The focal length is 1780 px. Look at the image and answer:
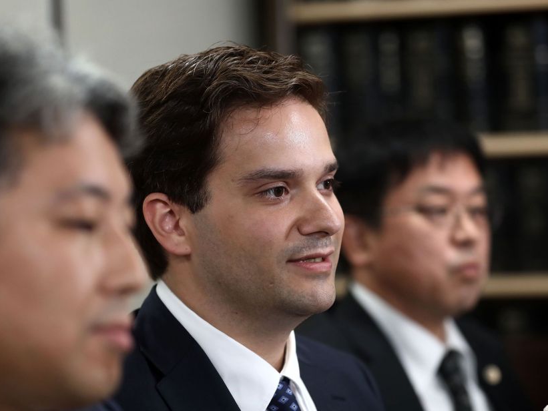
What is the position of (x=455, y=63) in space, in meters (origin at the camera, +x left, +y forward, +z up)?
(-0.56, 5.46, 0.44)

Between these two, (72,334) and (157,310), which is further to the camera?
(157,310)

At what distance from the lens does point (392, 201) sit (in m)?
4.38

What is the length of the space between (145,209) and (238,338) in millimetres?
249

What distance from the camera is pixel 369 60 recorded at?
550 cm

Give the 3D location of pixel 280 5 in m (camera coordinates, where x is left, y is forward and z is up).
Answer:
(-0.02, 5.30, 0.60)

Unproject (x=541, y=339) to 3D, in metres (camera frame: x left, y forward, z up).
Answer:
(-0.79, 5.24, -0.40)

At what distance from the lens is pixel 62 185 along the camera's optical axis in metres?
1.52

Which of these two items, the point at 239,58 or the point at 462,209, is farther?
the point at 462,209

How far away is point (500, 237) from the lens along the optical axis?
5.48 metres

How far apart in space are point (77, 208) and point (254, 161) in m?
1.03

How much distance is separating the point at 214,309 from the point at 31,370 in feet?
3.51

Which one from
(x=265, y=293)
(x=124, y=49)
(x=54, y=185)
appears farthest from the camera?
(x=124, y=49)

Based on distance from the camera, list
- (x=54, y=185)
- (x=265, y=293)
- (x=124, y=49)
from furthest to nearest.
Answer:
(x=124, y=49), (x=265, y=293), (x=54, y=185)

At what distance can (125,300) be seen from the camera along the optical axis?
1.61 meters

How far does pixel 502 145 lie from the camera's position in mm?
5387

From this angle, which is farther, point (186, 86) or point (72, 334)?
point (186, 86)

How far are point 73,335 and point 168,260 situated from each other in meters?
1.15

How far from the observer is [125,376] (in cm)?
247

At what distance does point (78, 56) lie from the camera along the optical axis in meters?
1.72

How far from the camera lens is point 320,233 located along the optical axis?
258 cm

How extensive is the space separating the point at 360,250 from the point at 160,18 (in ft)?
2.57

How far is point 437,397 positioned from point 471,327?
616 millimetres
